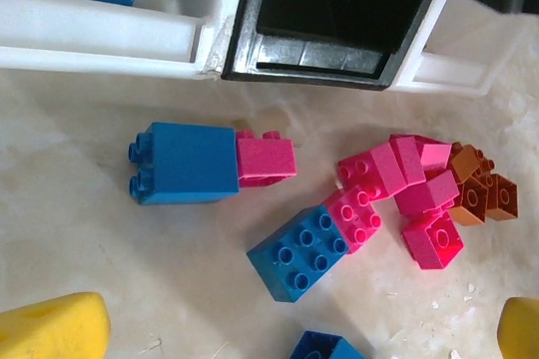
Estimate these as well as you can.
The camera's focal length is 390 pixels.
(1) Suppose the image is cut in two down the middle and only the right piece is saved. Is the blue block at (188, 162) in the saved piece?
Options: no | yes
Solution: no
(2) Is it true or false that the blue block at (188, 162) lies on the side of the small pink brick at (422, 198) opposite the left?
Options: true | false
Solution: false
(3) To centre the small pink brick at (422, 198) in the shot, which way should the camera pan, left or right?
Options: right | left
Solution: right
